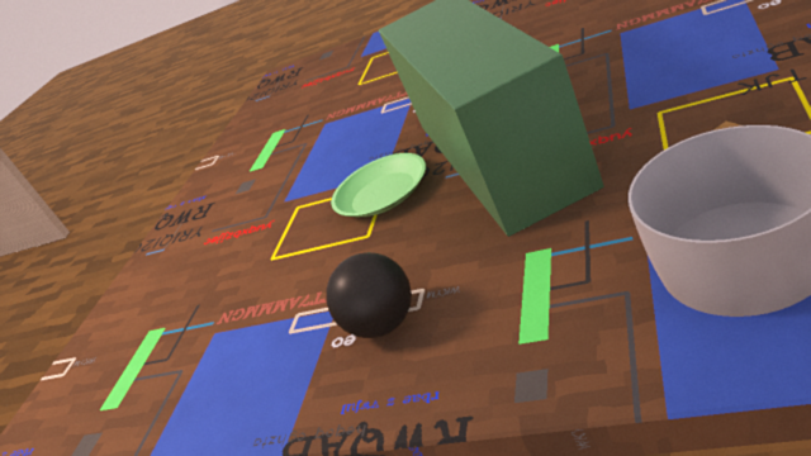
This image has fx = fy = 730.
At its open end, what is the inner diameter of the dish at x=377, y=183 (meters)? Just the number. 0.08
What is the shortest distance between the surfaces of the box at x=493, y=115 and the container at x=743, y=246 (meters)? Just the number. 0.08
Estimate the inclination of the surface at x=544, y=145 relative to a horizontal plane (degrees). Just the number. 90
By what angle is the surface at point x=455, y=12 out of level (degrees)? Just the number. 0
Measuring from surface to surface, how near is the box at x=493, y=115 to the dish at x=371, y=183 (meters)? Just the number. 0.02
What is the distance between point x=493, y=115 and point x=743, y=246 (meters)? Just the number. 0.18
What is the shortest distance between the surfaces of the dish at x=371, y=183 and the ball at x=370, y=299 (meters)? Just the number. 0.10
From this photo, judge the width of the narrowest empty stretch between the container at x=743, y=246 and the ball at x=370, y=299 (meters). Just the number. 0.15
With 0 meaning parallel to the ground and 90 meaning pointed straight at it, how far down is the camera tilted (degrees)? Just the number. 31
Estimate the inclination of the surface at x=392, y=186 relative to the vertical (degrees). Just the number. 90
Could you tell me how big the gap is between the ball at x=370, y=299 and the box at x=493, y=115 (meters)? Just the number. 0.08
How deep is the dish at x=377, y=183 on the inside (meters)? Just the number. 0.01
